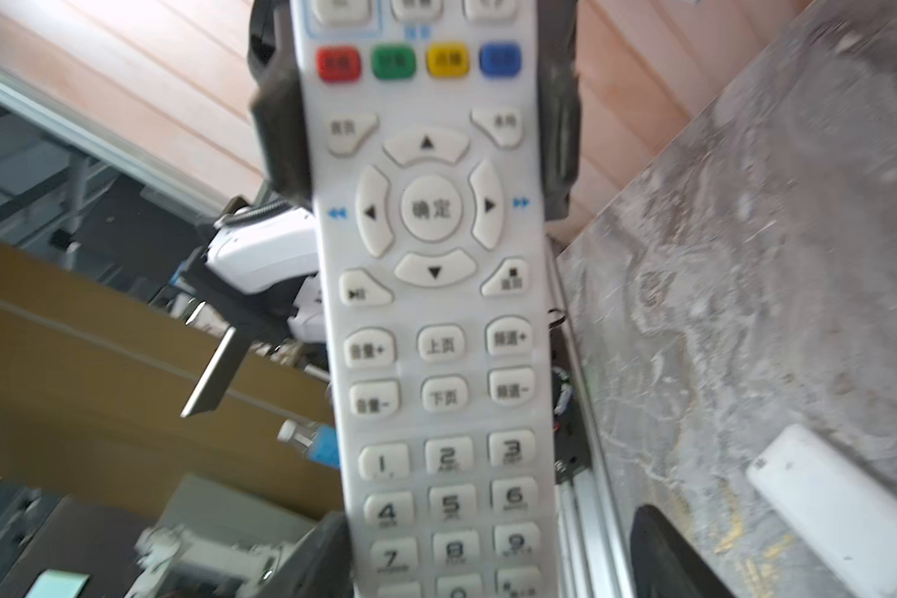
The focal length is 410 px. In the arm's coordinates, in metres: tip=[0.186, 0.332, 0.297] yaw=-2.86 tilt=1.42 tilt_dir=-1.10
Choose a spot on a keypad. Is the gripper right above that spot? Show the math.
Keypad: pixel (434, 320)
Spot straight below the gripper: (482, 532)
Gap right in the image ≈ 0.030 m, after correcting for the viewing angle (in raw pixels, the point is left of the landing spot)
Gap up in the image ≈ 0.020 m
Image right, in the arm's axes = (cos(yaw), sin(yaw)) = (cos(-2.86), sin(-2.86)) = (-0.961, -0.278)
Image up, in the arm's axes = (-sin(yaw), cos(yaw)) = (0.278, -0.961)
Move = gap right × image right + gap up × image up = 0.030 × (-0.961, -0.278) + 0.020 × (0.278, -0.961) = (-0.023, -0.028) m
Target = tip + move = (0.186, 0.332) + (-0.023, -0.028) = (0.163, 0.304) m
Distance to move = √((-0.023)² + (-0.028)²) = 0.036 m
Lined up (within 0.02 m)? 0.036 ≥ 0.02, so no
